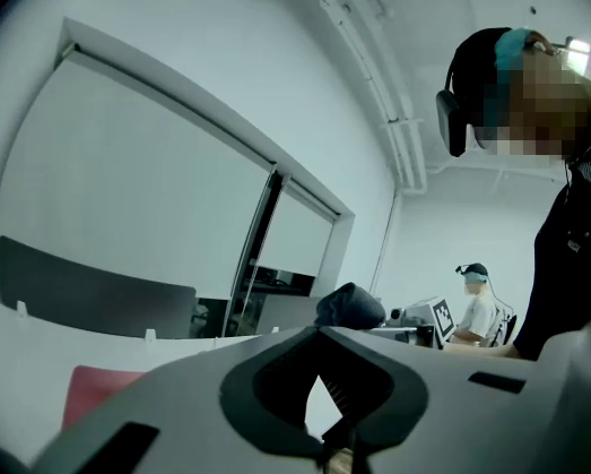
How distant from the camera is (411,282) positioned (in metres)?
1.927

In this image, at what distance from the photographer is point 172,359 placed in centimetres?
46.5

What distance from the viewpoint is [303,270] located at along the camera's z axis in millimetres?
1377

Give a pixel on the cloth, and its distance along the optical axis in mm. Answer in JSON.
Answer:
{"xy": [349, 306], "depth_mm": 197}

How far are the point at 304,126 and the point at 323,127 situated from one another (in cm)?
19.3

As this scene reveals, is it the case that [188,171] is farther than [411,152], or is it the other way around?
[411,152]

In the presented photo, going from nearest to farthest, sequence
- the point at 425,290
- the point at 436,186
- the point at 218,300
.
1. the point at 218,300
2. the point at 425,290
3. the point at 436,186

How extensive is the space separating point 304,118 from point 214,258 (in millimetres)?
935

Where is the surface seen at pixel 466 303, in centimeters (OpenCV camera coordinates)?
(206.5, 80.9, 140.6)

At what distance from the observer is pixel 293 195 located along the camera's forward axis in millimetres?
1191

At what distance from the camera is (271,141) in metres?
0.809

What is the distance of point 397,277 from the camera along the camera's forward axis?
2070 millimetres

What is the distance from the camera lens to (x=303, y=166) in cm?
96.7

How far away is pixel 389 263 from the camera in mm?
2173

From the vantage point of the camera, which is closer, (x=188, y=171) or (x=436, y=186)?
(x=188, y=171)

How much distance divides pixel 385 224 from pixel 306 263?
1407 mm

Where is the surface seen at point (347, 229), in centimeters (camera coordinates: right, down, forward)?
(45.7, -7.3, 146.3)

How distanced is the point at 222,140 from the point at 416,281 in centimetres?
249.4
